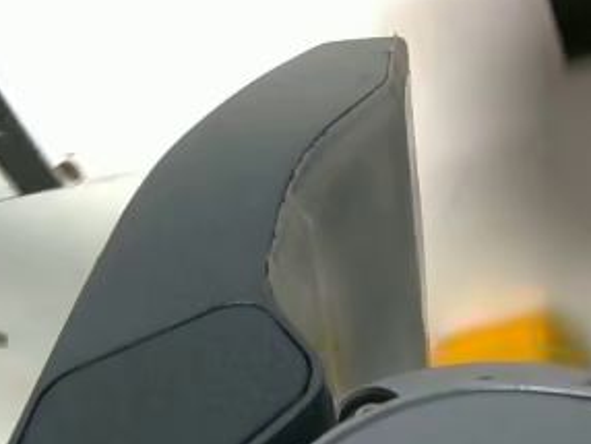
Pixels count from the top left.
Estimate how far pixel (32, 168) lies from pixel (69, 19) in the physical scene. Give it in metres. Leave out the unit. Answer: 0.062
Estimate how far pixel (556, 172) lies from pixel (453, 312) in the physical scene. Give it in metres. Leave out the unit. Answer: 0.067
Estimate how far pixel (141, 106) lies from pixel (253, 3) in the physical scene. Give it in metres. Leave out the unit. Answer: 0.054
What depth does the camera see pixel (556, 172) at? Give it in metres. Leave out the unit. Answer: 0.223
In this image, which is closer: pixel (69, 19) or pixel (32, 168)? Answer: pixel (69, 19)
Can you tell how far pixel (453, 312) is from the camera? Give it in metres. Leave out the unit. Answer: 0.269
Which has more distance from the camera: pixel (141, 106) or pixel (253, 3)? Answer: pixel (141, 106)
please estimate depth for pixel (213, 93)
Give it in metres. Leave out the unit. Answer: 0.239
